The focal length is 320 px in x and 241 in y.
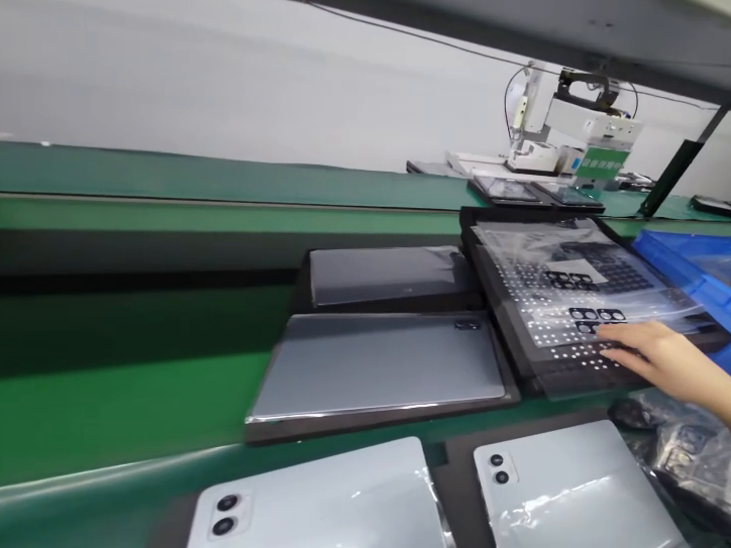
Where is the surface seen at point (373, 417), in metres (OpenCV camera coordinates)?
(0.005, 0.187, 0.330)

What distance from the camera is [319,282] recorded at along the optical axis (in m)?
0.530

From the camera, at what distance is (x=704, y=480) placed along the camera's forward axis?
0.623 feet

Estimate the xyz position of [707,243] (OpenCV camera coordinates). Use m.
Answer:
(0.610, -0.091, 0.418)

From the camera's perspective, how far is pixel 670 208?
948 mm

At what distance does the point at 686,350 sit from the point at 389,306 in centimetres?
37.3

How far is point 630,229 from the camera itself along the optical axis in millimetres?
818

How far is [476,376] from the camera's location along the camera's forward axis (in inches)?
13.38

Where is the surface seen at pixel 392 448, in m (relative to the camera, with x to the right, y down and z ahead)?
(0.020, 0.207, 0.289)

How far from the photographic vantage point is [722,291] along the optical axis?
0.920 ft

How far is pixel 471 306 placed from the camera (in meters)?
0.466

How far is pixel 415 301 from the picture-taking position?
0.487 meters

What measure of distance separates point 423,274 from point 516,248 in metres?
0.162

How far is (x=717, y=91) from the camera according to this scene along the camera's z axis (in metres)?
0.542
